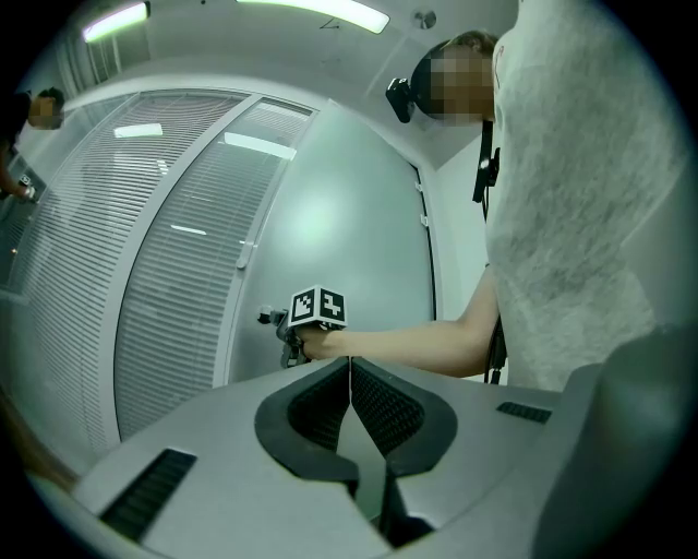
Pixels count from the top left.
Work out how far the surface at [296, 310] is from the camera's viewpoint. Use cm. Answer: 28.4 centimeters.
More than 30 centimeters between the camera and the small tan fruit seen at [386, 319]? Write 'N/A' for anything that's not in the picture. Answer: N/A
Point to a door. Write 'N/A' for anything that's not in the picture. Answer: [349, 207]
